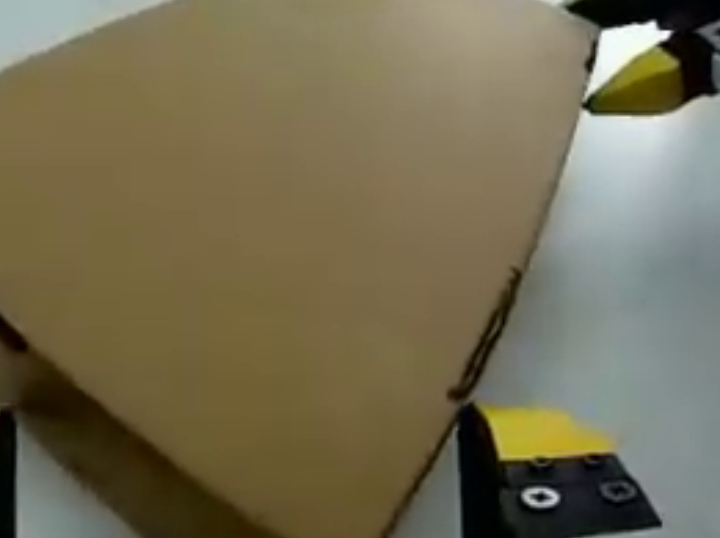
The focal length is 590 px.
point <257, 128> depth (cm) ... 14.5
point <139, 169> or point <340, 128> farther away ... point <340, 128>
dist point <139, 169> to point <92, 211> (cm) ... 1.7
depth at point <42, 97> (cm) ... 13.3
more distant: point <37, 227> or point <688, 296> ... point <688, 296>
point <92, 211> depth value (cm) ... 11.4
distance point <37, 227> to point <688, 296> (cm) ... 30.9
